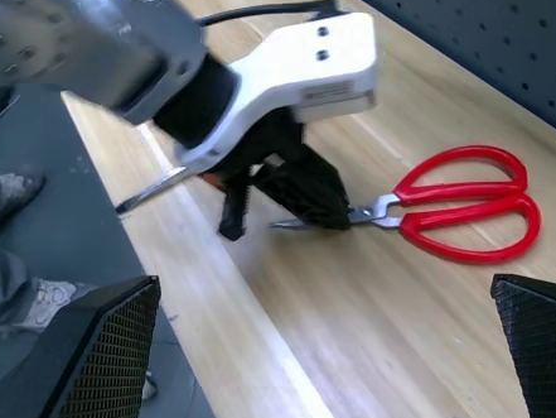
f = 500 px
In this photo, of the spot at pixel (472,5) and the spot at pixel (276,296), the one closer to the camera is the spot at pixel (276,296).
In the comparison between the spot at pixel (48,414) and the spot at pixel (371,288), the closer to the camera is the spot at pixel (48,414).
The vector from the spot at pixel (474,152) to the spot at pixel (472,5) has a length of 5.3 inches.
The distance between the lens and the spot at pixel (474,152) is 14.2 inches.
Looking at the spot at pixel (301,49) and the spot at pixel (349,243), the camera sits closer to the spot at pixel (301,49).
